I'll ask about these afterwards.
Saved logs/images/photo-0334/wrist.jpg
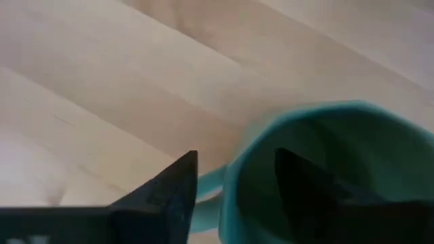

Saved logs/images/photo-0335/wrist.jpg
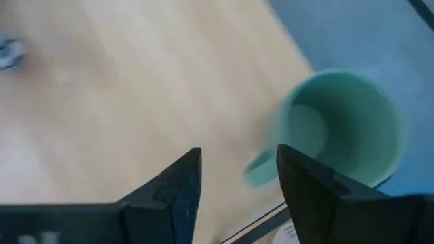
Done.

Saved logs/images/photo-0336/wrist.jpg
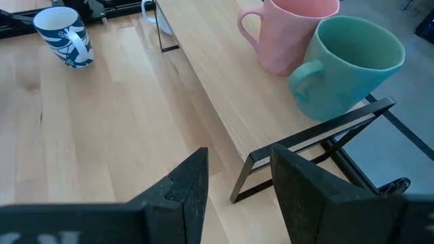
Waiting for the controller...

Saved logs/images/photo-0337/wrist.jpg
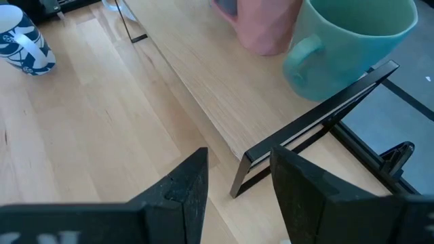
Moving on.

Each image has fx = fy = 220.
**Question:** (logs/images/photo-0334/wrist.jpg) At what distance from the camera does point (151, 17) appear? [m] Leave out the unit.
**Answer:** 0.170

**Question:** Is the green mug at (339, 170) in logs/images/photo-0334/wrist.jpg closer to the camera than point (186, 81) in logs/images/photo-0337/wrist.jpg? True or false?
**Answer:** true

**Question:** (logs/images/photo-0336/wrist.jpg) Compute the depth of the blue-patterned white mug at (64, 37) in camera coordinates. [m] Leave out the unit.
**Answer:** 0.429

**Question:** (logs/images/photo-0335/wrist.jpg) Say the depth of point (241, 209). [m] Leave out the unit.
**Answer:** 0.383

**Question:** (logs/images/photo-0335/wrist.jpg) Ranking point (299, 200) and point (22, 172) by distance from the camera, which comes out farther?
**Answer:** point (22, 172)

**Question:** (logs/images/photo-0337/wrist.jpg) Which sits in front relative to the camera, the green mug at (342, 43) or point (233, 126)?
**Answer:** green mug at (342, 43)

